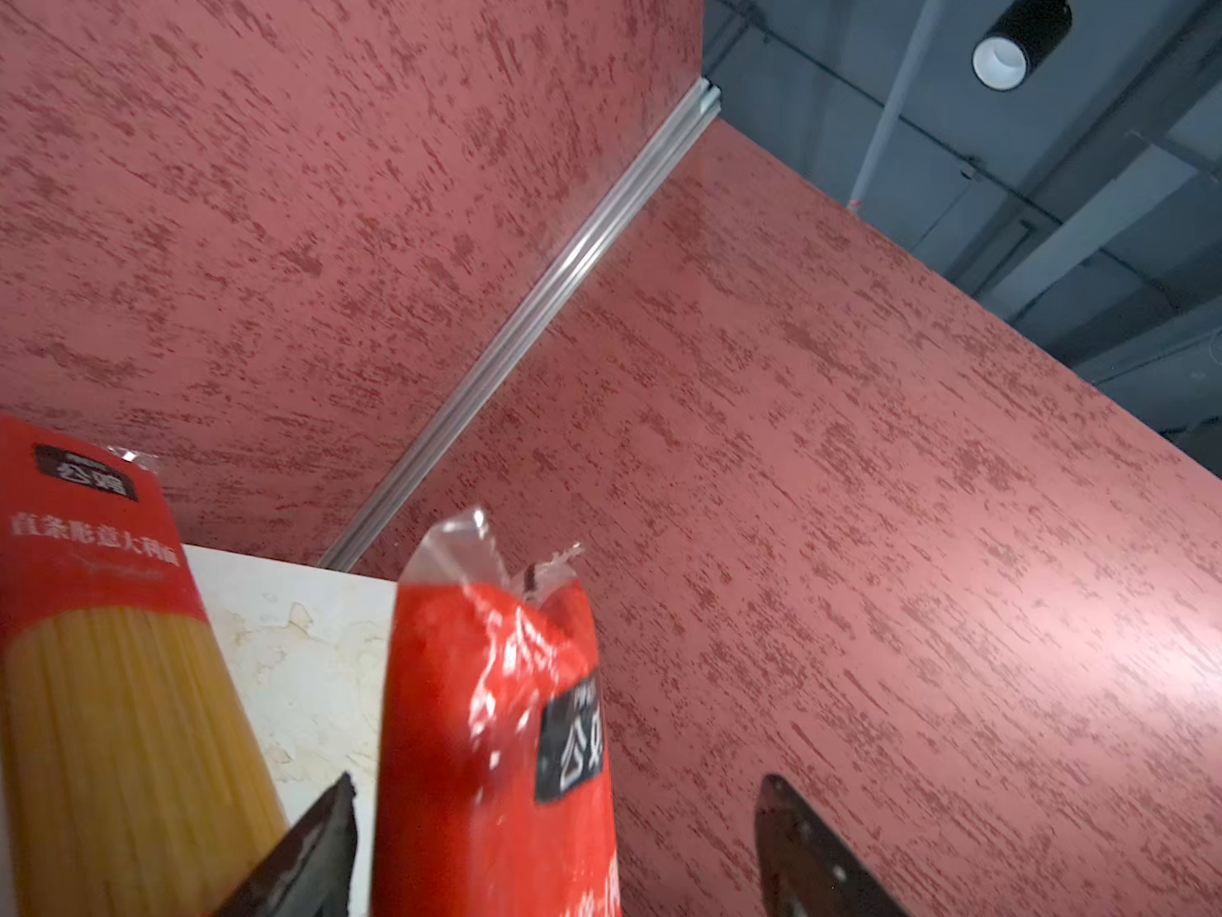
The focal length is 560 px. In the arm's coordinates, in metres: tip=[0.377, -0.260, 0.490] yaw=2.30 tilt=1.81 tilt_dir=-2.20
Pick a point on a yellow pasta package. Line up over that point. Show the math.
Yellow pasta package: at (140, 791)
Spot straight below the gripper: (556, 805)
Error right in the image ≈ -0.066 m
Error up in the image ≈ 0.064 m
Image right, in the arm's axes = (cos(yaw), sin(yaw)) = (cos(2.30), sin(2.30)) = (-0.666, 0.746)
Image up, in the arm's axes = (-sin(yaw), cos(yaw)) = (-0.746, -0.666)
Move = error right × image right + error up × image up = -0.066 × (-0.666, 0.746) + 0.064 × (-0.746, -0.666) = (-0.004, -0.092) m
New position = tip + move = (0.377, -0.260) + (-0.004, -0.092) = (0.373, -0.352) m
Length of the move = √((-0.004)² + (-0.092)²) = 0.092 m
Lined up already (within 0.02 m)? 0.092 ≥ 0.02, so no
